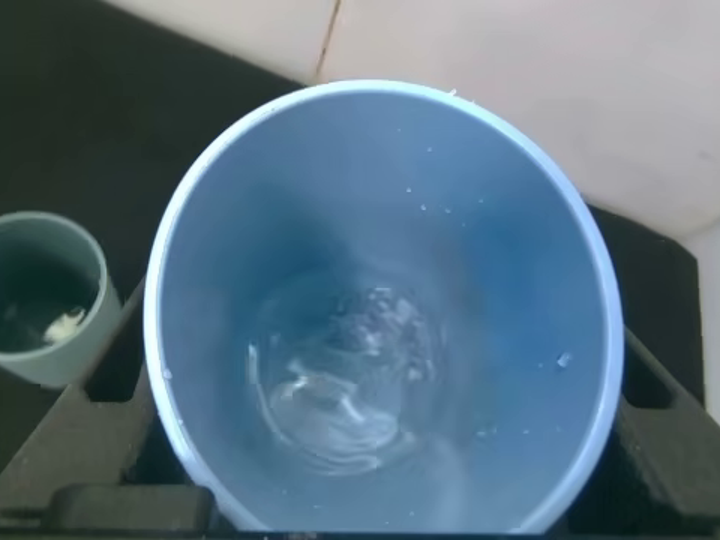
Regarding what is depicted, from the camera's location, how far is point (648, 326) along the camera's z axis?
1.468ft

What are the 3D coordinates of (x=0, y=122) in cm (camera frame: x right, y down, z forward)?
(-26.7, -11.0, 34.2)

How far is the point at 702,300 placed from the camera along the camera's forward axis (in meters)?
0.47

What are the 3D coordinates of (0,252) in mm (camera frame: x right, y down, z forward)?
(-182, -9, 233)

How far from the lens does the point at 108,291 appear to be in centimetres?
23.0

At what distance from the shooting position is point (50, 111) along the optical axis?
1.175ft

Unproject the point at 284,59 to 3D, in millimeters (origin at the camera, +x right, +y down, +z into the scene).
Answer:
(-70, -193, 444)

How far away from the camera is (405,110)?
0.09 m

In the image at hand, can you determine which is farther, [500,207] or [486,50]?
[486,50]

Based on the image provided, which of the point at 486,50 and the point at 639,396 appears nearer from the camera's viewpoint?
the point at 639,396

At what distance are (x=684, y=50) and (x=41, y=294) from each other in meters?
0.46

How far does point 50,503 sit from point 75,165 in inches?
13.82

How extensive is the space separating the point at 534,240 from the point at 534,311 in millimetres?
14

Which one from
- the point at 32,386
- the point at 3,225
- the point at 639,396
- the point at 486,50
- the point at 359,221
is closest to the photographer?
the point at 639,396

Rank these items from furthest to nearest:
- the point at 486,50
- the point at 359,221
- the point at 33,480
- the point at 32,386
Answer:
the point at 486,50 → the point at 32,386 → the point at 359,221 → the point at 33,480

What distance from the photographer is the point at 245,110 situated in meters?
0.41

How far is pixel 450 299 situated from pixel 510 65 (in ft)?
1.11

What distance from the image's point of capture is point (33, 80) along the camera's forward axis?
0.36 m

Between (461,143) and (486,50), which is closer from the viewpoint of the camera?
(461,143)

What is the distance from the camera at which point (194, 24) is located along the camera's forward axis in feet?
1.41

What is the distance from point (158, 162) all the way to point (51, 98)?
0.325 feet

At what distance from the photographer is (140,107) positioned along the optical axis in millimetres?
383

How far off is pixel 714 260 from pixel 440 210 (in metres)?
0.48
